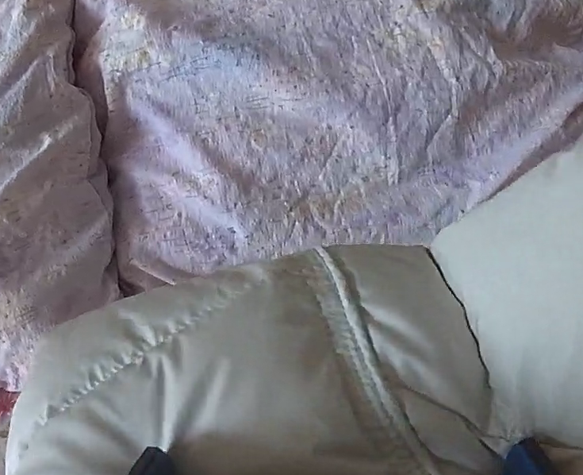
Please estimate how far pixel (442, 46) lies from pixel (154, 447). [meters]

0.363

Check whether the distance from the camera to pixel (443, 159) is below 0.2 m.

no

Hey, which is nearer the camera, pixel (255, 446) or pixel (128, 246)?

pixel (255, 446)

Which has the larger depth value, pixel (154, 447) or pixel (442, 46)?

pixel (442, 46)

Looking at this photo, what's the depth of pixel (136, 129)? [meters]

0.374

